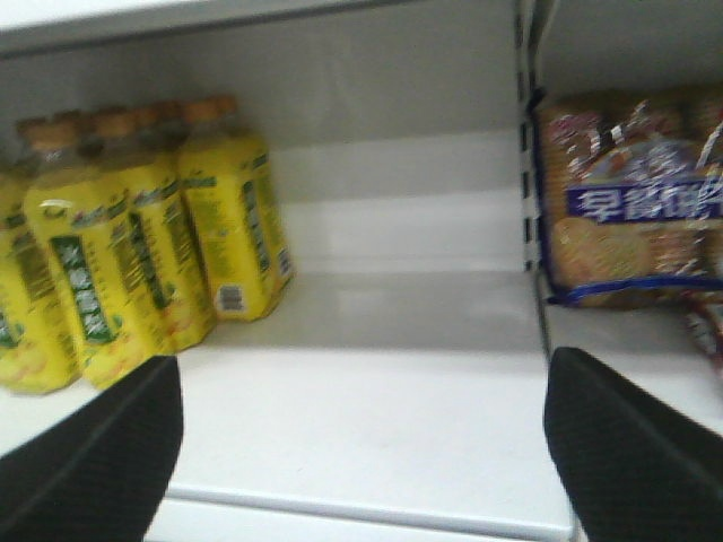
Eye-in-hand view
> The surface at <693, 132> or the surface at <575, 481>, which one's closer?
Closer: the surface at <575, 481>
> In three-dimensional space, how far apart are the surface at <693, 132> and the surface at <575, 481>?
Somewhere around 41.8cm.
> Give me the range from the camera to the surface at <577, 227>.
About 46.8cm.
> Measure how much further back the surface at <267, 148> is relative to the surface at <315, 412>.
Roughly 20.3cm farther from the camera.
